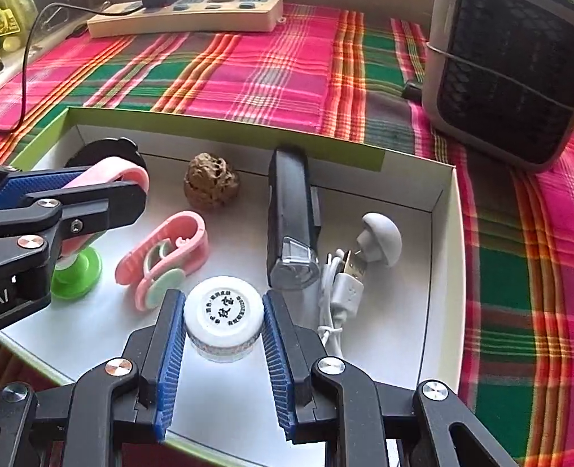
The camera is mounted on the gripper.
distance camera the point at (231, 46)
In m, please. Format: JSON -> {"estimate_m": 0.313}
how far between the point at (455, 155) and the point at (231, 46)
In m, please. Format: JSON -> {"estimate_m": 0.237}
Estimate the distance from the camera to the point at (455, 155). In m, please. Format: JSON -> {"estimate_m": 0.220}
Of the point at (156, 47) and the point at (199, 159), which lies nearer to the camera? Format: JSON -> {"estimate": "point at (199, 159)"}
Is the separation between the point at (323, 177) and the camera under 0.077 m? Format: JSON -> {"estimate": false}
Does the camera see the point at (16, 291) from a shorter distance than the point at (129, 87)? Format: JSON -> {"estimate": true}
